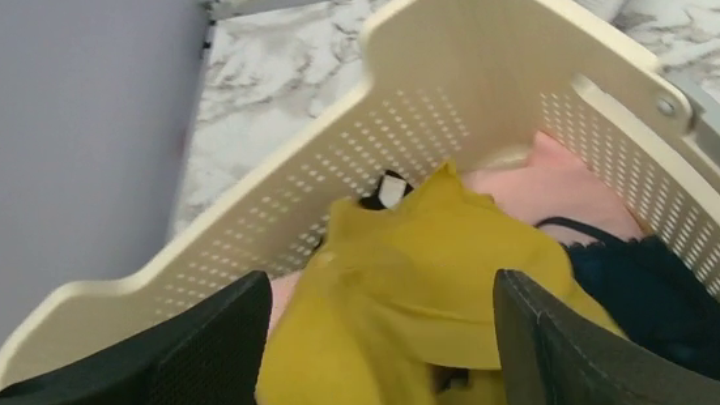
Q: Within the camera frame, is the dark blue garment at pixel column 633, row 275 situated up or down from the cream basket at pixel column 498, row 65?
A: down
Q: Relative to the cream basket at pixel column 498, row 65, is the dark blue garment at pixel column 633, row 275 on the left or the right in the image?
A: right
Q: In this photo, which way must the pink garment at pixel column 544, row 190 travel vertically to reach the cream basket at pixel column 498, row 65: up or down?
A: up
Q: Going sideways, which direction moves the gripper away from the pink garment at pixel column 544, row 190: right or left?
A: left
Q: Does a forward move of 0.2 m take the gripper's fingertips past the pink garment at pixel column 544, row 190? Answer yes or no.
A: yes
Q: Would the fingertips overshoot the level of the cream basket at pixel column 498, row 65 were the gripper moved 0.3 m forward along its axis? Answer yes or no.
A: yes
